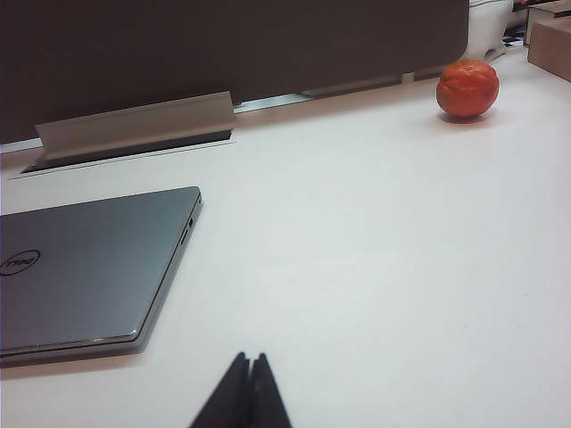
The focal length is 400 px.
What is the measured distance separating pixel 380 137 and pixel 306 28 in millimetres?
255

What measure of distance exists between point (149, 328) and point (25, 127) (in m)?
0.648

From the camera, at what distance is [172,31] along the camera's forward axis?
674 millimetres

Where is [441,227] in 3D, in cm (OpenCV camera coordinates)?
(13.4, 1.3, 36.2)

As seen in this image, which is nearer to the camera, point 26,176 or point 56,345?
point 56,345

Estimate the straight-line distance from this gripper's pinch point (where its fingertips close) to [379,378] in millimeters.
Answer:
175

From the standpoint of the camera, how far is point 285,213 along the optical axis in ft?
1.411

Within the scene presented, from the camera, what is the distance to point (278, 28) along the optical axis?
2.210 feet

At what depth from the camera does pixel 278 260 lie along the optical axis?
0.362 m

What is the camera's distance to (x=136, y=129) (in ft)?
2.433

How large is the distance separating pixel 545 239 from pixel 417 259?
0.333 feet

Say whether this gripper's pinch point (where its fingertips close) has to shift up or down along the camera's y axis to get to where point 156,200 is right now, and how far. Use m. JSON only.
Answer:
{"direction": "up", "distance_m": 0.052}

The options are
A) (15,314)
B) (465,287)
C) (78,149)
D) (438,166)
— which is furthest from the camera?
(78,149)

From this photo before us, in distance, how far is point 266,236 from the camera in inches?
15.67

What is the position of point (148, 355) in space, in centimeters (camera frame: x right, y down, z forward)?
(-10.3, 10.3, 29.5)

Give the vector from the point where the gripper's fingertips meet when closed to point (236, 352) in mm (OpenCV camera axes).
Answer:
(-28, 60, 186)

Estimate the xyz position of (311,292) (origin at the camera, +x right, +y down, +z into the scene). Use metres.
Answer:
(0.017, 0.063, 0.321)

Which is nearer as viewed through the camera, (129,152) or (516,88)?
(516,88)

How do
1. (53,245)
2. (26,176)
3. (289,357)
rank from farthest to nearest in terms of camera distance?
(26,176) → (53,245) → (289,357)

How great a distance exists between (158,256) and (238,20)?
466mm

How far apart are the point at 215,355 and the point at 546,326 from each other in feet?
0.712

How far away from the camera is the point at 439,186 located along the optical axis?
0.422 metres

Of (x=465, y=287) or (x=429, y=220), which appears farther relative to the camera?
(x=429, y=220)

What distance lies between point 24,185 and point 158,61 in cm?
29.5

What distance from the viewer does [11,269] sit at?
391 mm

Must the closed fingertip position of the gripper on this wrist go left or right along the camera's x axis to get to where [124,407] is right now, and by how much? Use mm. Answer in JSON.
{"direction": "left", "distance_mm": 97}

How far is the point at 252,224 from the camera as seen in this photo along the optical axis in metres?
0.422
